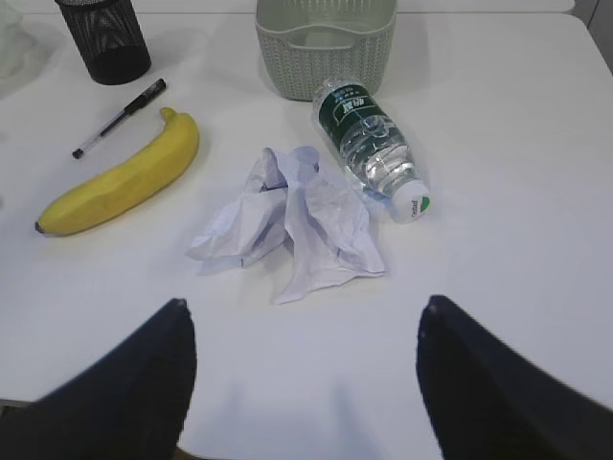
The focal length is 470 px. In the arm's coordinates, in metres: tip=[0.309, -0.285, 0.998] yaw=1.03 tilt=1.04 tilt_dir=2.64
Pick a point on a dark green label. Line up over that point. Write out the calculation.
Dark green label: pixel (348, 104)
Where the gripper would land: (321, 453)
Gap right in the image: about 0.037 m
Gap up in the image: about 0.296 m
Image right, in the arm's axes = (cos(yaw), sin(yaw)) = (cos(1.03), sin(1.03)) = (0.515, 0.857)
Image up, in the arm's axes = (-sin(yaw), cos(yaw)) = (-0.857, 0.515)
Move = gap right * image right + gap up * image up = 0.037 * (0.515, 0.857) + 0.296 * (-0.857, 0.515) = (-0.235, 0.184) m
New position = tip + move = (0.309, -0.285) + (-0.235, 0.184) = (0.074, -0.101) m
Distance to move = sqrt((-0.235)^2 + 0.184^2) = 0.298 m
Lined up before the move (within 0.02 m)? 0.298 >= 0.02, so no
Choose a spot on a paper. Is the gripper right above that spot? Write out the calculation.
Paper: pixel (294, 198)
Where the gripper would land: (321, 453)
Gap right in the image: about -0.014 m
Gap up in the image: about 0.173 m
Image right, in the arm's axes = (cos(yaw), sin(yaw)) = (cos(1.03), sin(1.03)) = (0.515, 0.857)
Image up, in the arm's axes = (-sin(yaw), cos(yaw)) = (-0.857, 0.515)
Move = gap right * image right + gap up * image up = -0.014 * (0.515, 0.857) + 0.173 * (-0.857, 0.515) = (-0.155, 0.077) m
New position = tip + move = (0.309, -0.285) + (-0.155, 0.077) = (0.154, -0.208) m
Distance to move = sqrt((-0.155)^2 + 0.077^2) = 0.173 m
Lined up (within 0.02 m)? 0.173 >= 0.02, so no
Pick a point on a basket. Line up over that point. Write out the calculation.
Basket: pixel (313, 40)
Where the gripper would land: (321, 453)
Gap right in the image: about 0.007 m
Gap up in the image: about 0.371 m
Image right, in the arm's axes = (cos(yaw), sin(yaw)) = (cos(1.03), sin(1.03)) = (0.515, 0.857)
Image up, in the arm's axes = (-sin(yaw), cos(yaw)) = (-0.857, 0.515)
Move = gap right * image right + gap up * image up = 0.007 * (0.515, 0.857) + 0.371 * (-0.857, 0.515) = (-0.314, 0.197) m
New position = tip + move = (0.309, -0.285) + (-0.314, 0.197) = (-0.005, -0.088) m
Distance to move = sqrt((-0.314)^2 + 0.197^2) = 0.371 m
Lined up before the move (within 0.02 m)? 0.371 >= 0.02, so no
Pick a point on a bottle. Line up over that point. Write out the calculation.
Bottle: pixel (371, 146)
Where the gripper would land: (321, 453)
Gap right in the image: about 0.055 m
Gap up in the image: about 0.245 m
Image right, in the arm's axes = (cos(yaw), sin(yaw)) = (cos(1.03), sin(1.03)) = (0.515, 0.857)
Image up, in the arm's axes = (-sin(yaw), cos(yaw)) = (-0.857, 0.515)
Move = gap right * image right + gap up * image up = 0.055 * (0.515, 0.857) + 0.245 * (-0.857, 0.515) = (-0.182, 0.173) m
New position = tip + move = (0.309, -0.285) + (-0.182, 0.173) = (0.127, -0.112) m
Distance to move = sqrt((-0.182)^2 + 0.173^2) = 0.251 m
Lined up before the move (within 0.02 m)? 0.251 >= 0.02, so no
